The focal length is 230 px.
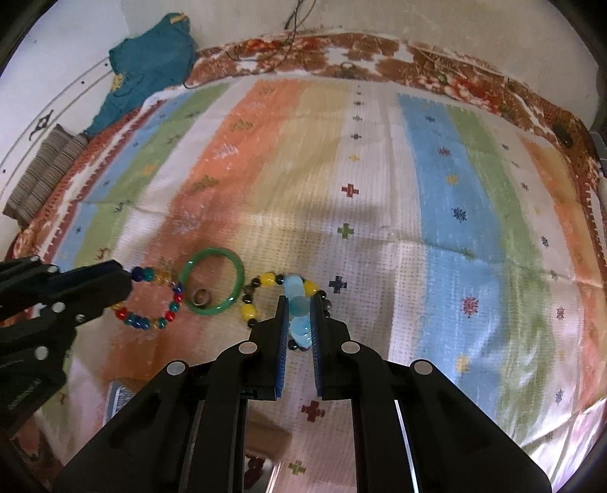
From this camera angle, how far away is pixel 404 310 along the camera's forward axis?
0.628ft

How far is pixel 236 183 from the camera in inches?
11.11

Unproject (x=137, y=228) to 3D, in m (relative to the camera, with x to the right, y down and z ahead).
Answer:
(-0.228, -0.028, 0.261)

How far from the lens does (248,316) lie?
199 mm

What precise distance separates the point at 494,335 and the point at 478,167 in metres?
0.257

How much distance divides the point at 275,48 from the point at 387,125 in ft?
1.789

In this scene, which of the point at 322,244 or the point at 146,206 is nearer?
the point at 322,244

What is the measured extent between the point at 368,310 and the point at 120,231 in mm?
338

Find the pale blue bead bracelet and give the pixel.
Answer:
(297, 314)

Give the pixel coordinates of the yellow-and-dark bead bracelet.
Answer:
[266, 281]

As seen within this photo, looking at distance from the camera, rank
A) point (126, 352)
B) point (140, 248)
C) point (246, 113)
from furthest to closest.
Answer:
point (246, 113), point (140, 248), point (126, 352)

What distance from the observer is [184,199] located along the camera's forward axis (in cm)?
27.9

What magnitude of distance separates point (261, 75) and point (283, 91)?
14.5cm

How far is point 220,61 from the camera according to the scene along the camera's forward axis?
545mm

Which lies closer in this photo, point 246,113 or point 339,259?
point 339,259

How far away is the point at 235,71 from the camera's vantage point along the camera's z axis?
0.508 m

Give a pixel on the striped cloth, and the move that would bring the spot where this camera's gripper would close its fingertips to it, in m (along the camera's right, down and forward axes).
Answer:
[436,212], offset (0.155, -0.078, 0.110)

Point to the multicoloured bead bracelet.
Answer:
(151, 299)

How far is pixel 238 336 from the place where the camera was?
0.196 m

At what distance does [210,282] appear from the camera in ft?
0.735

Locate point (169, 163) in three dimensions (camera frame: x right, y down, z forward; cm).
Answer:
(-22.0, -13.9, 32.0)

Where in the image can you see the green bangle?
(212,280)
